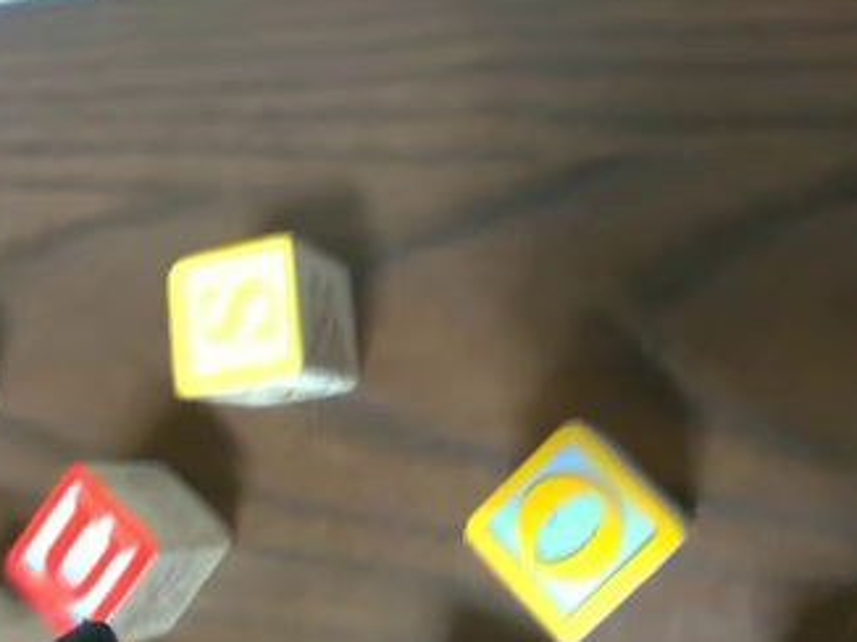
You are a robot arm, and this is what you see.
Does the yellow-faced cube located at 574,530 fit in 1.7 cm of space side to side? (Y/N) N
How much jaw opening does the red-lettered cube located at 119,551 require? Give it in cm. About 4.0 cm
How much is the distance from the yellow-faced cube located at 574,530 to the red-lettered cube located at 119,551? Give it in cm. About 9.8 cm
